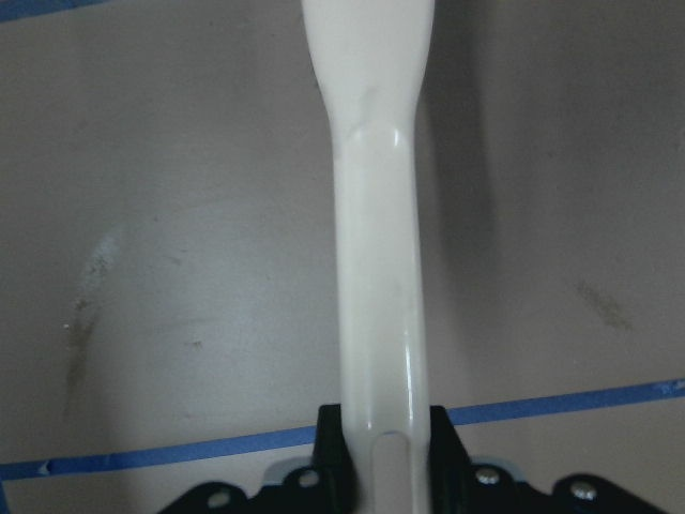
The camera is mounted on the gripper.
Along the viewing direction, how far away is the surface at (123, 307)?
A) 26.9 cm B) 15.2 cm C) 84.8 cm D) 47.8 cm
A

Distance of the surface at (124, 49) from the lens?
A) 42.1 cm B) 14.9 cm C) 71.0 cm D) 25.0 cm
D

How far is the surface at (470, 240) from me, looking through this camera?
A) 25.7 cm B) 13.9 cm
A

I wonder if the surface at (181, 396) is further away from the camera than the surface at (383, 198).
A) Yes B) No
A

